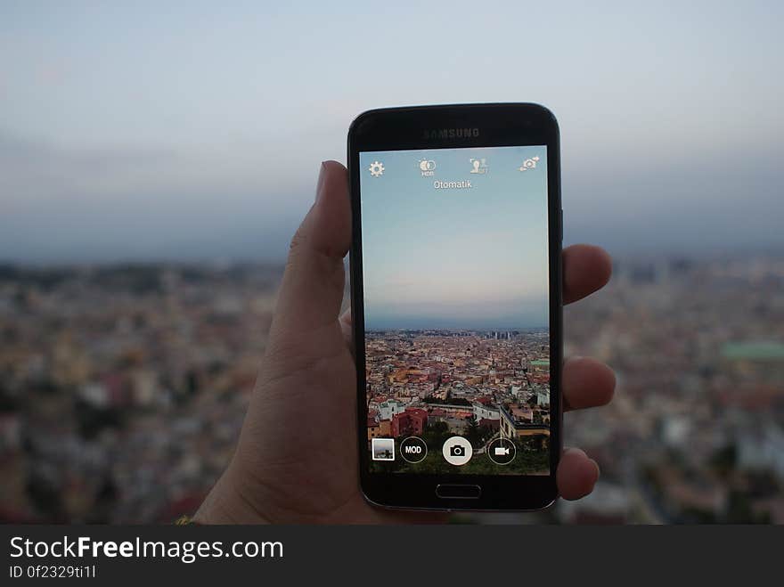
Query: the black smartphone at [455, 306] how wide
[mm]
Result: 72
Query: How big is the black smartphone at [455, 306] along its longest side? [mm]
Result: 139
